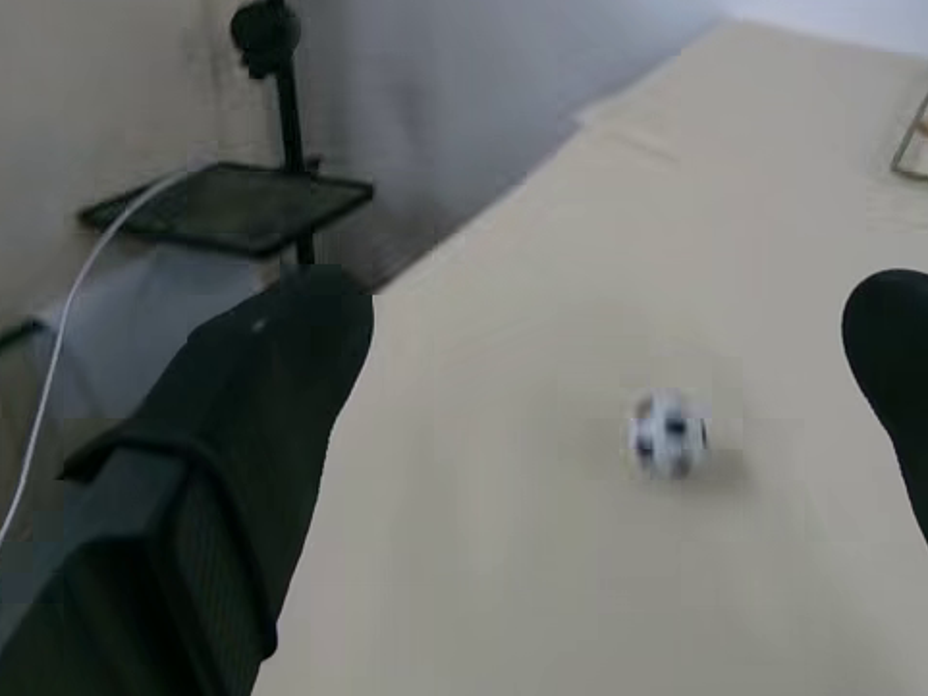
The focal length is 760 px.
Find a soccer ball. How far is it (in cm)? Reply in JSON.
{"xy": [666, 428], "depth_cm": 20.9}
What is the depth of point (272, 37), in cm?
79.7
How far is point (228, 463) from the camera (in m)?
0.066
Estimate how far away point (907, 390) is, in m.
0.088
